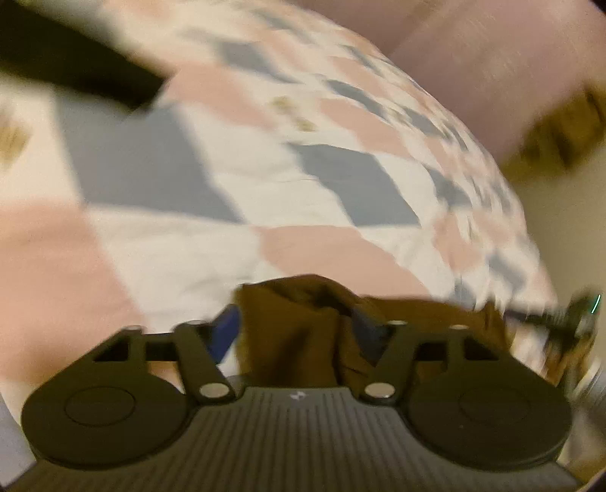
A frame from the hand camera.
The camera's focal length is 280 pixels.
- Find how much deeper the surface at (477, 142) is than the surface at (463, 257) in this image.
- The gap is 0.606 m.
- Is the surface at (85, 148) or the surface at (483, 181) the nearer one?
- Closer: the surface at (85, 148)
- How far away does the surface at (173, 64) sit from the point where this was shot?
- The camera is 0.261 m from the surface at (173, 64).
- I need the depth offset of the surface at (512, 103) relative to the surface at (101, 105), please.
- Roughly 1.133 m farther from the camera.
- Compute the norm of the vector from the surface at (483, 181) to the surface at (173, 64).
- 0.953 m or so.
